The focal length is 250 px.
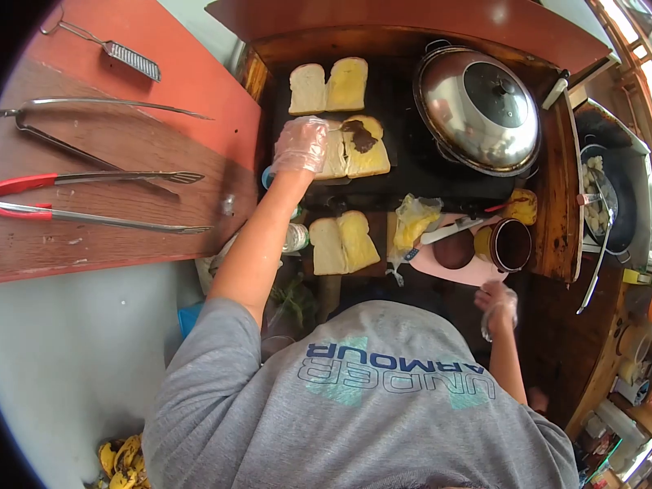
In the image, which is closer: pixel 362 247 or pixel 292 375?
pixel 292 375

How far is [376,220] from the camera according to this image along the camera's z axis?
66.6 cm

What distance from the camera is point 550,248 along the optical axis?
17.52 inches

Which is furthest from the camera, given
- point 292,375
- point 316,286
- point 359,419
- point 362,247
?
point 316,286

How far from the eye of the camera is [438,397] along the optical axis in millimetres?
207

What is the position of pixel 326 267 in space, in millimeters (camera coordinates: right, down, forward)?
(1, 63, 689)

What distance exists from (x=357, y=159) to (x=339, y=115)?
0.168 m

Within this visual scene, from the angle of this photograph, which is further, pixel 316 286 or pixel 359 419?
pixel 316 286

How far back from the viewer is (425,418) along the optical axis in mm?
183

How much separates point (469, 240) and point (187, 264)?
28.79 inches

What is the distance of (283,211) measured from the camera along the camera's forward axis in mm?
389

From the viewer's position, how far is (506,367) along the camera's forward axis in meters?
0.359

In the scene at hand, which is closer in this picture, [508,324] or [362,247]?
[508,324]

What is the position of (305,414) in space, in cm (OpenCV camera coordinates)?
(-2.3, 15.5, 19.1)

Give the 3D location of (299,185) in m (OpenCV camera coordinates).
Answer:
(-0.044, -0.093, 0.393)

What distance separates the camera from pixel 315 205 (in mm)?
722

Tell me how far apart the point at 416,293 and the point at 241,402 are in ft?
4.198

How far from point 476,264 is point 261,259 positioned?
576mm

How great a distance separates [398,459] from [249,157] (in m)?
0.651

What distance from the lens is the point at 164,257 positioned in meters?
0.349

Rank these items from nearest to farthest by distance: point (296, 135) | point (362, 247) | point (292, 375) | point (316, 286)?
point (292, 375)
point (296, 135)
point (362, 247)
point (316, 286)

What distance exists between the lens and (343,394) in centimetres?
21.5

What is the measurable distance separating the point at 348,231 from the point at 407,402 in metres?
0.499
